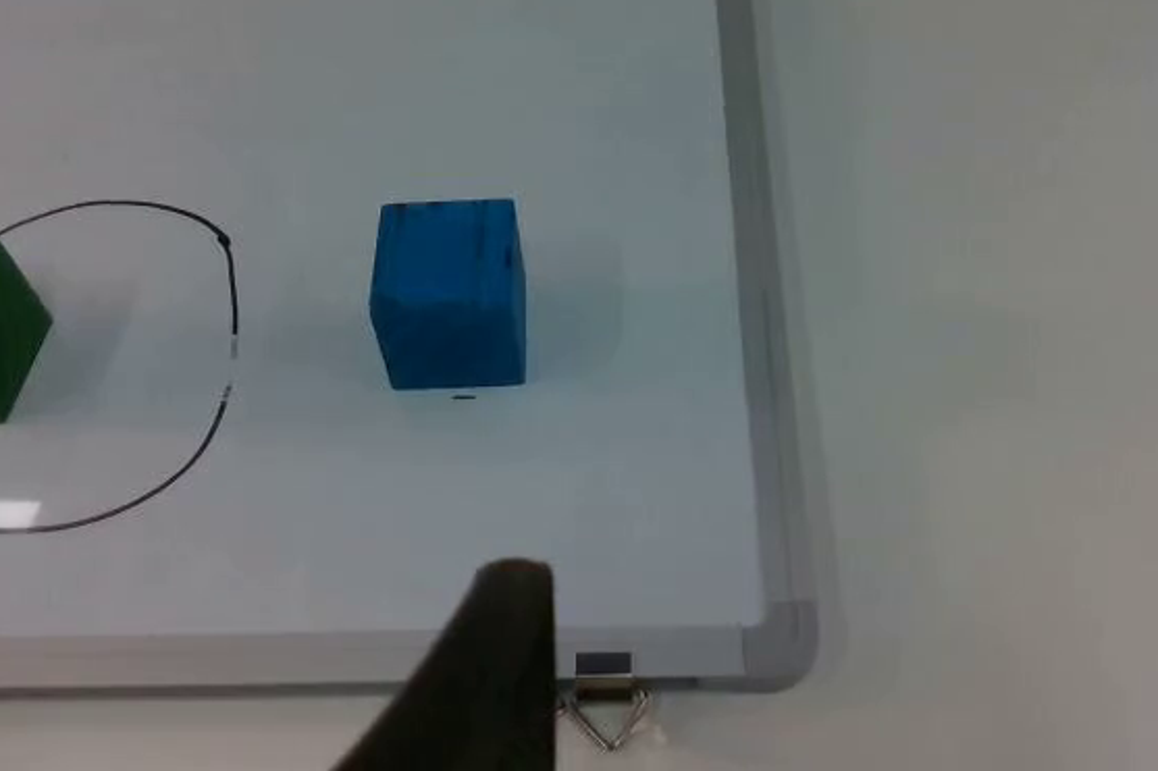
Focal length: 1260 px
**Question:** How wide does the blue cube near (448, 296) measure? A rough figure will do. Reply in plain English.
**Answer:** roughly 5 cm

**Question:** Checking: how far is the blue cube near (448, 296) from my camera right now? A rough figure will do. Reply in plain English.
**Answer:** Roughly 42 cm from the viewpoint.

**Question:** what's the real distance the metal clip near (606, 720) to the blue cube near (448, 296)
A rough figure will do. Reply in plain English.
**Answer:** I'd say 14 cm.

